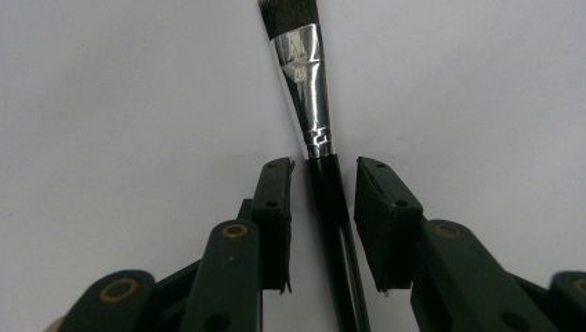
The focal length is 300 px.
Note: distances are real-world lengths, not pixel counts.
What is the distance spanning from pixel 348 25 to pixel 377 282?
3.57 inches

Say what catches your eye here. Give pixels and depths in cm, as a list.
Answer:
- brush [304, 76]: 9.2 cm

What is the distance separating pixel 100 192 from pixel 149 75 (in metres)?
0.049

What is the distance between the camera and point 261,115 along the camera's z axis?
0.375 ft

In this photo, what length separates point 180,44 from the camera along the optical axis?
0.369 ft

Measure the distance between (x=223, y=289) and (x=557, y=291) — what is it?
0.204 ft

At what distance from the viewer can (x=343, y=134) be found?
11.5 cm

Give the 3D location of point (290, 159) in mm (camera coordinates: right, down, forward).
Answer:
(-1, -2, 113)

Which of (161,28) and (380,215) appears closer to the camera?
(380,215)

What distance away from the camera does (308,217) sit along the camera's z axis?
0.380ft

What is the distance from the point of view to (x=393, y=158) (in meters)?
0.116

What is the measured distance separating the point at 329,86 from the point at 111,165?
0.089 metres

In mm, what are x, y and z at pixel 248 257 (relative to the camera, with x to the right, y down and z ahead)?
(-9, 18, 60)

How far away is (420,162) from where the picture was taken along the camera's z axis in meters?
0.117

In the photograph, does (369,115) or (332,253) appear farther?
(369,115)

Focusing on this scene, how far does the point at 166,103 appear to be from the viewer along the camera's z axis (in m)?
0.113

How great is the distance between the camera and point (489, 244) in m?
0.119
